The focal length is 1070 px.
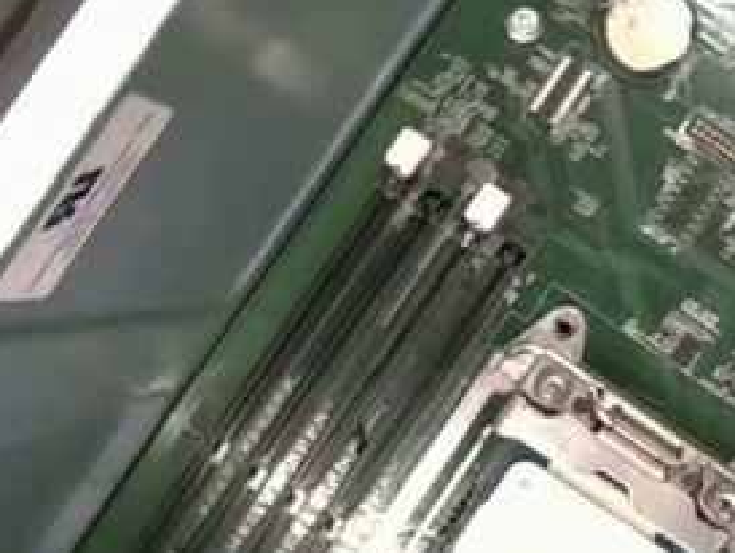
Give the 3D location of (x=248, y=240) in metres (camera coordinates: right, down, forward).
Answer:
(-0.024, -0.008, 0.227)

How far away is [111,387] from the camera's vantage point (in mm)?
205

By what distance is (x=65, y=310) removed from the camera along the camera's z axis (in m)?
0.159

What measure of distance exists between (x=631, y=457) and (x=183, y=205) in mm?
116

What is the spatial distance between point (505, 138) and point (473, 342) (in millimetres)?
47

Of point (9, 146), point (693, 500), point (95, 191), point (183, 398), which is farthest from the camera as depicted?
point (183, 398)

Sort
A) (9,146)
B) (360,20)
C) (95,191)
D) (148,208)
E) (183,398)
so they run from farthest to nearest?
(183,398) → (360,20) → (148,208) → (95,191) → (9,146)

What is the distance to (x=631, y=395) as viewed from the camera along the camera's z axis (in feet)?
0.779

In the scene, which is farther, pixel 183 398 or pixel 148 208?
pixel 183 398

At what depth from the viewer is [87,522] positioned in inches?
9.97

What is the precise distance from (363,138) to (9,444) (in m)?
0.105

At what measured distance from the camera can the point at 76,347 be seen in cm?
17.3

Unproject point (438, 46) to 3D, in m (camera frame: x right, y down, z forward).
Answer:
(0.016, -0.052, 0.243)

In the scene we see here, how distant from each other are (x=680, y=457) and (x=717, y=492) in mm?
11

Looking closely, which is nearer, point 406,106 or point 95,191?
point 95,191

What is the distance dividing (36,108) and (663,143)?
0.168 metres

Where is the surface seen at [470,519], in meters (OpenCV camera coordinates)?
(0.023, 0.053, 0.235)

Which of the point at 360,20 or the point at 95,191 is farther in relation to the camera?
the point at 360,20

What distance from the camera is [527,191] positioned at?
0.240m

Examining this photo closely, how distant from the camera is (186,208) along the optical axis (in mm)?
178

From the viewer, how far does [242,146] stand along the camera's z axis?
0.183 m

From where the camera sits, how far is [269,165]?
20.6cm

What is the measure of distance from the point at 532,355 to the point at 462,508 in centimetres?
3.8
